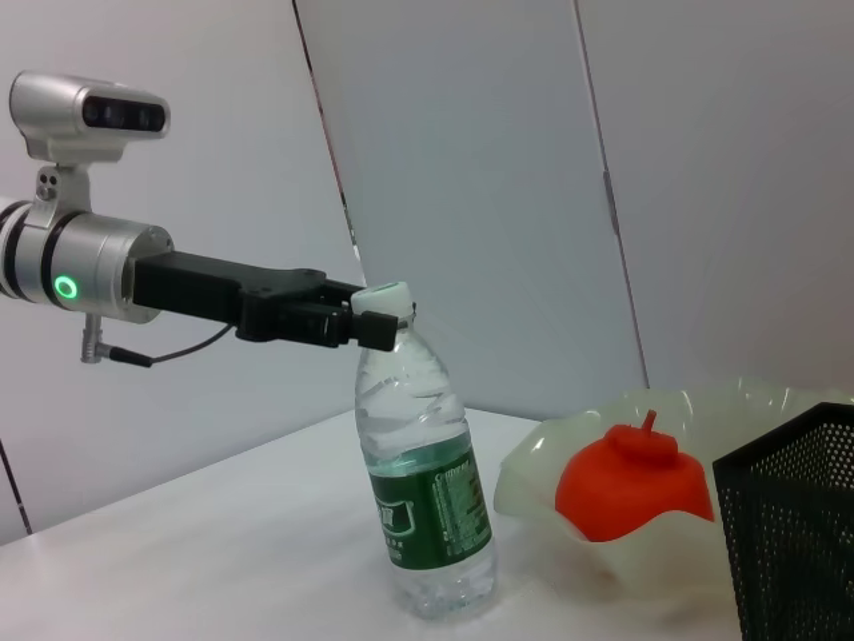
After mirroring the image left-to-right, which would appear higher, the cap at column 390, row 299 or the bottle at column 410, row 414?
the cap
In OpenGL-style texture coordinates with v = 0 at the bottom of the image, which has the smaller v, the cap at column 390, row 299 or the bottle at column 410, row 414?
the bottle
